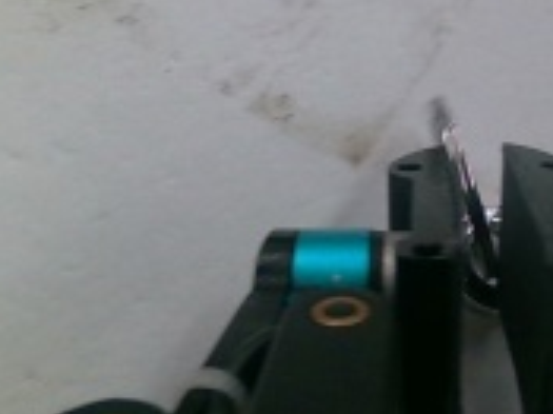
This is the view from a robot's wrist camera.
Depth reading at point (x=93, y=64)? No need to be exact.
135 millimeters.
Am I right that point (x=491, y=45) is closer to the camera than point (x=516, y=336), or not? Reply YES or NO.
NO.
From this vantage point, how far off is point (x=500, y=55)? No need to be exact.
139 millimeters.
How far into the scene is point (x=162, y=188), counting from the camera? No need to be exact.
123 millimeters.
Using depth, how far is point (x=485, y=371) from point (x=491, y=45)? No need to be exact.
75 millimeters.
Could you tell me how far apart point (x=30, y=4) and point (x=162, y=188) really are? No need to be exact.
48 millimeters.
